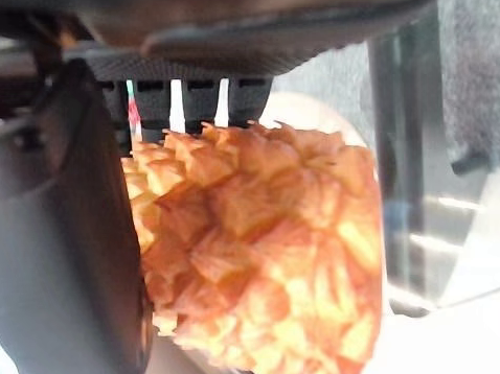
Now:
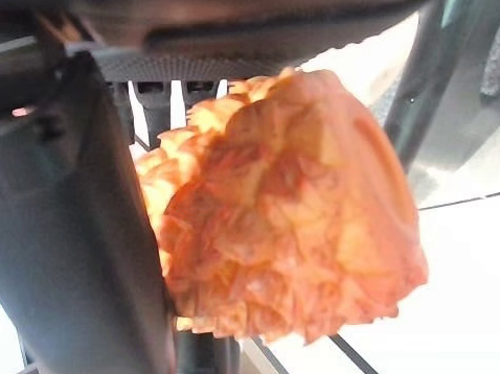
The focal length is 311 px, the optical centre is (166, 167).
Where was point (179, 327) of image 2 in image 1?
on the gripper
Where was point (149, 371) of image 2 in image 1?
on the gripper
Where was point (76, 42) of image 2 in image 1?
on the gripper
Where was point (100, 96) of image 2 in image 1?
on the gripper
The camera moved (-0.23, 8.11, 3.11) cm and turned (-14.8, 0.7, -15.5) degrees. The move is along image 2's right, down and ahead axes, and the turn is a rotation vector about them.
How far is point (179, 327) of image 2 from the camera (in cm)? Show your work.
In image 1: it moves with the camera, so can't triangulate
Depth by eye: about 8.4 cm
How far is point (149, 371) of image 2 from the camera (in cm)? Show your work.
In image 1: it moves with the camera, so can't triangulate
Depth by eye: about 7.6 cm
